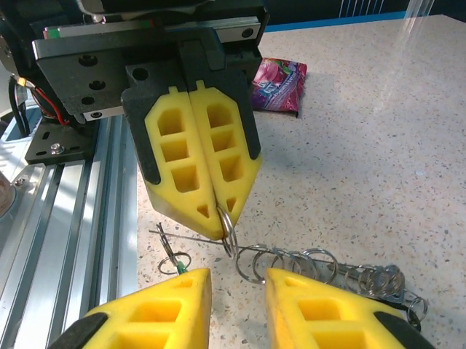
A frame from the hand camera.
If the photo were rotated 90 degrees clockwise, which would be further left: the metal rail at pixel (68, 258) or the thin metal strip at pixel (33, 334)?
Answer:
the thin metal strip
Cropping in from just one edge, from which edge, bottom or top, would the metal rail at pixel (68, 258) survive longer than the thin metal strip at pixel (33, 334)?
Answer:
bottom
